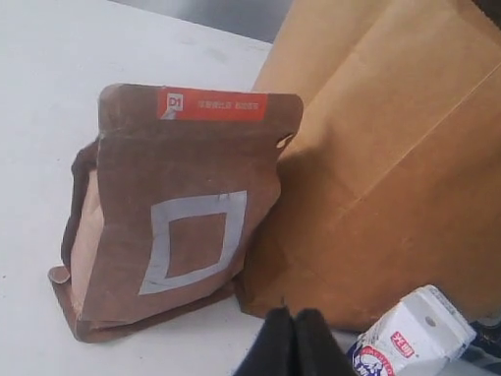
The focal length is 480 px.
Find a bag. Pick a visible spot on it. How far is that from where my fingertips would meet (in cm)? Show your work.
Where the fingertips would meet: pixel (295, 343), depth ≈ 12.0 cm
Bag: pixel (177, 182), depth ≈ 25.4 cm
Ahead = object depth − fingertip depth = 25.4 − 12.0 = 13.4 cm
Right of the fingertips ≈ -6.0 cm
Down from the fingertips ≈ -4.8 cm
Total distance = √(ahead² + right² + down²) = √(13.4² + (-6.0)² + (-4.8)²) = 15.4 cm
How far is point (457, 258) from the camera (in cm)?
32.4
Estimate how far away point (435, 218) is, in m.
0.302
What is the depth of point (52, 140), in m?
0.407
